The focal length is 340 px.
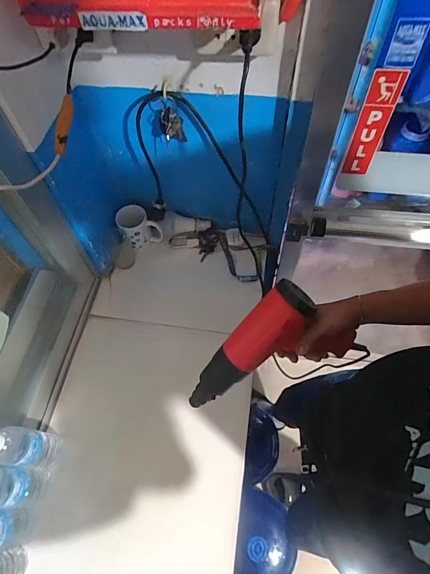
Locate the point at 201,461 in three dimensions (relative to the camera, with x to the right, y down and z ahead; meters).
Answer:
(-0.028, 0.362, 0.712)

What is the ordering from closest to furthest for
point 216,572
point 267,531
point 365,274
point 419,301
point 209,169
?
point 419,301 → point 216,572 → point 209,169 → point 267,531 → point 365,274

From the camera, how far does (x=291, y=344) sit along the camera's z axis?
1.781ft

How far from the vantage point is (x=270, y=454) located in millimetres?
1106

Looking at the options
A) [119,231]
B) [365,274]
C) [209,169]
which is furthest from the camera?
[365,274]

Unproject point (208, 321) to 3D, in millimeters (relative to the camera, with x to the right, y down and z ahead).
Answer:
(-15, 83, 830)

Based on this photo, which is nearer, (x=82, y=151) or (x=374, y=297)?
(x=374, y=297)

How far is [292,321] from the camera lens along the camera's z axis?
508mm

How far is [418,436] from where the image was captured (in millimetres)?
309

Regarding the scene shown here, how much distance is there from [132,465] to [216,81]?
0.766 m

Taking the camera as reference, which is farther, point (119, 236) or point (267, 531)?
point (267, 531)

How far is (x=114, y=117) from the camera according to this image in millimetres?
730

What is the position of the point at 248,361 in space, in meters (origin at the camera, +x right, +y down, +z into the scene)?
(0.052, 0.116, 0.537)

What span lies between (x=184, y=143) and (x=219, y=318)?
40.5 cm

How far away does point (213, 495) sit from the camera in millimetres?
683

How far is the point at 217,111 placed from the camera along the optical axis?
26.71 inches

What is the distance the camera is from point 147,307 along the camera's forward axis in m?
0.855

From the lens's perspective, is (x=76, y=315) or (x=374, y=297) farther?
(x=76, y=315)

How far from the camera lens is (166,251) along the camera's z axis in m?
0.956

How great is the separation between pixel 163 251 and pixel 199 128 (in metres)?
0.355

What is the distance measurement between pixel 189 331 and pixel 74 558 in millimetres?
479

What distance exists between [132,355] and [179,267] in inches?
10.87

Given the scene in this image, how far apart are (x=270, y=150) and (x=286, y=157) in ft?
0.152
